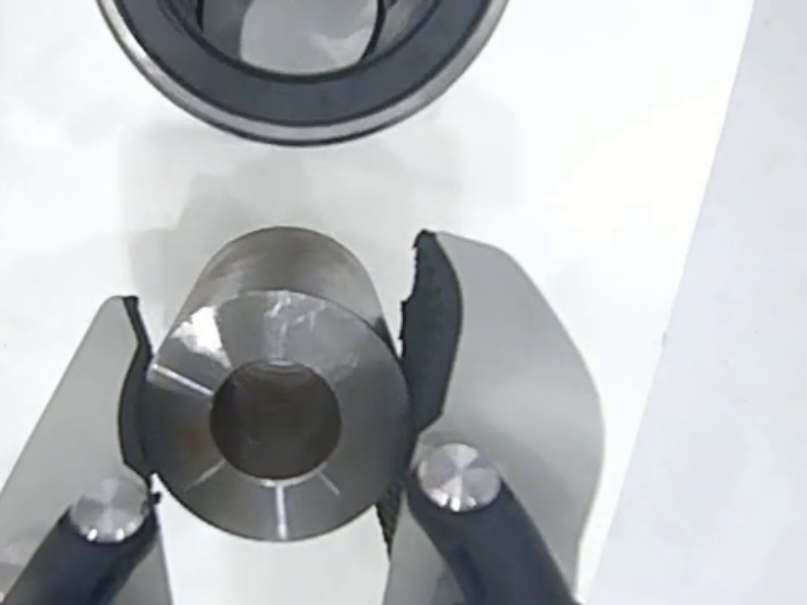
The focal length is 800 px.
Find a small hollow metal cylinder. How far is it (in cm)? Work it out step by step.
Location: (274, 390)
Opposite edges: (145, 429), (391, 349)
Size in the image = √((391 - 145)² + (429 - 349)²) = 259 px
Actual size ≈ 3.4 cm
Distance from the camera = focal length · actual size / size in the image = 800 · 3.4 / 259 = 10.5 cm
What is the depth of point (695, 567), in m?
0.846
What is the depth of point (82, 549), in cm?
8.4
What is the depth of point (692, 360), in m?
0.807
